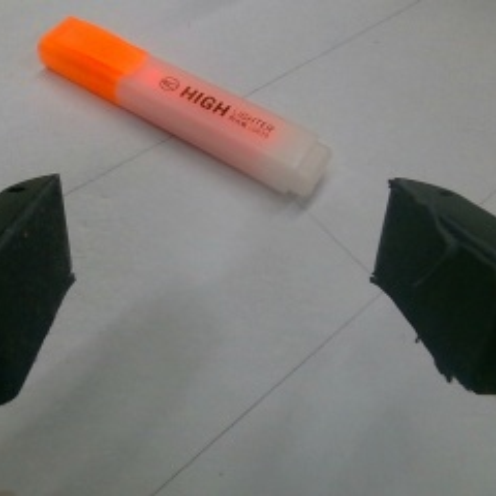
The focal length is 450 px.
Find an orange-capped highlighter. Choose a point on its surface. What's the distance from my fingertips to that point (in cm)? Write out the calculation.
Where the fingertips would meet: at (214, 228), depth ≈ 10.8 cm
Orange-capped highlighter: at (269, 147), depth ≈ 15.5 cm
Forward = object depth - fingertip depth = 15.5 - 10.8 = 4.7 cm
Right of the fingertips ≈ 2.1 cm
Down from the fingertips ≈ -3.0 cm
Total distance = sqrt(forward^2 + right^2 + down^2) = sqrt(4.7^2 + 2.1^2 + (-3.0)^2) = 6.0 cm
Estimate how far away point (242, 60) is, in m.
0.20
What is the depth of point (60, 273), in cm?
10.6
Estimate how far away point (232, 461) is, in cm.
12.0
